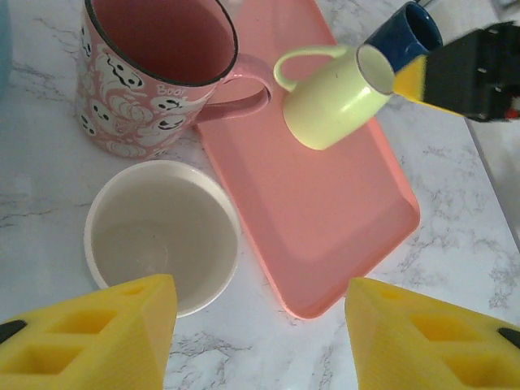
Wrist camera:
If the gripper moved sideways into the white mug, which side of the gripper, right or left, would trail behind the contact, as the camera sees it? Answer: right
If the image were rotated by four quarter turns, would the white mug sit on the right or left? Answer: left
